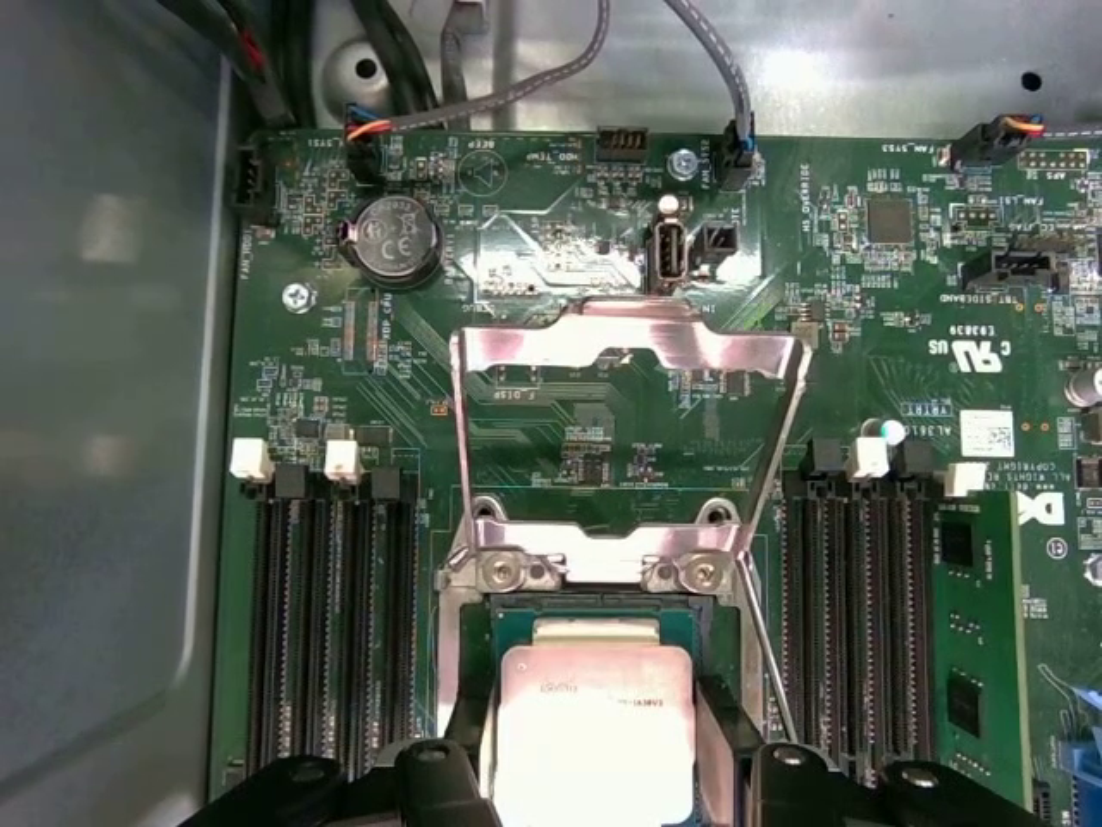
**Question:** If this photo were placed immediately to the left of another photo, would the green circuit board at (x=858, y=231) be closer to the join than to this photo's outer edge?
**Answer:** Yes.

**Question:** Nudging the green circuit board at (x=858, y=231) so it sits nearer the image's vertical centre line means moving it which way, left or right?
**Answer:** Left.

**Question:** After exchanging the two side halves of this picture, would the right half contain the chip at (x=889, y=214)?
**Answer:** No.

**Question:** If a pan meant to centre the chip at (x=889, y=214) went the wrong way, which edge of the view would the chip at (x=889, y=214) drift toward, right or left?
**Answer:** Right.

